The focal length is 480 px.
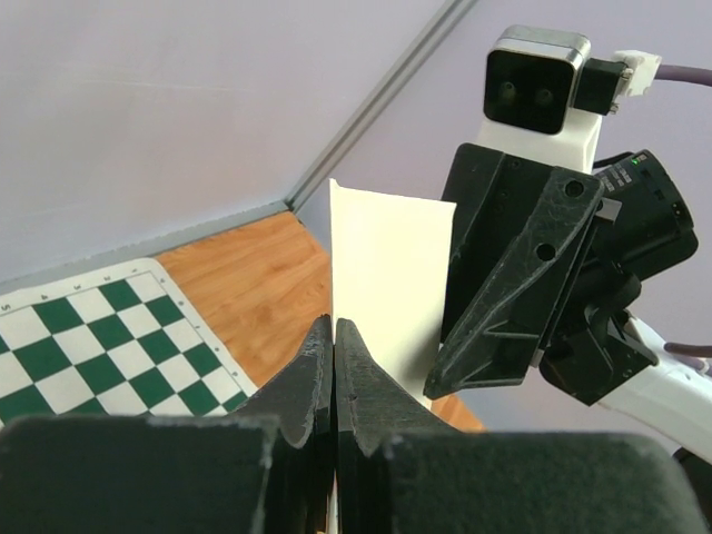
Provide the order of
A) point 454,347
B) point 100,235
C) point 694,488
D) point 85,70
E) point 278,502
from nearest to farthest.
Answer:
point 278,502 → point 454,347 → point 85,70 → point 694,488 → point 100,235

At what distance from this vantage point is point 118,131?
421 mm

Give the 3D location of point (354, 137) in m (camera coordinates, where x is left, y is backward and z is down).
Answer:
(0.004, -0.867, -0.232)

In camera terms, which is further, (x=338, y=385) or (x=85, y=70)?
(x=85, y=70)

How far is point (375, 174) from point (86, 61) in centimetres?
59.8

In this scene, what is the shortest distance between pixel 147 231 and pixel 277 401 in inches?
23.09

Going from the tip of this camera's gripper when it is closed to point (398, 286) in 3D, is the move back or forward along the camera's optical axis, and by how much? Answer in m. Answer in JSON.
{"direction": "forward", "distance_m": 0.024}

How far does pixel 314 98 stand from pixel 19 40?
1.401 ft

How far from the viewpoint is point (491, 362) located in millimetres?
219

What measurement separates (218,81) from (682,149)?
642mm

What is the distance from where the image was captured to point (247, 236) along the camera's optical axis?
0.766 meters

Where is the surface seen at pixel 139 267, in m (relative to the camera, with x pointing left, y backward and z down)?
(0.265, -0.578, 0.001)

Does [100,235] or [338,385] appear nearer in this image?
[338,385]

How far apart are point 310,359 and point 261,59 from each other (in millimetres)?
471

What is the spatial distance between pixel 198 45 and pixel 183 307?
0.306 m

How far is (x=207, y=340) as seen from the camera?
1.886ft

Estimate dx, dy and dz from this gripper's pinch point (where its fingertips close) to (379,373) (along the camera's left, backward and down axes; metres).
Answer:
(-0.012, 0.049, 0.003)

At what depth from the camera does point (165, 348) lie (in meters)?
0.528

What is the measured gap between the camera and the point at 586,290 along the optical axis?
309mm

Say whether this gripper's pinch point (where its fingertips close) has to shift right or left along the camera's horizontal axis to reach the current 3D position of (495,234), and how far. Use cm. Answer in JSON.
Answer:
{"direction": "right", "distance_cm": 7.3}

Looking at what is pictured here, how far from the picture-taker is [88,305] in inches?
19.64

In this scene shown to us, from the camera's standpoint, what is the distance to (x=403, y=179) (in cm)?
87.2

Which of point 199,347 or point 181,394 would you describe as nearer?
point 181,394

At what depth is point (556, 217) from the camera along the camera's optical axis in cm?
21.3

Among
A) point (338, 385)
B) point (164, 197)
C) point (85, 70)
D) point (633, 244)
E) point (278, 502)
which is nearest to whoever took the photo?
point (278, 502)

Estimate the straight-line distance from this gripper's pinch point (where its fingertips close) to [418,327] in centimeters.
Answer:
4.9

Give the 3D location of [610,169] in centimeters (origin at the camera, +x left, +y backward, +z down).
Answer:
(-15.3, -29.5, -5.9)
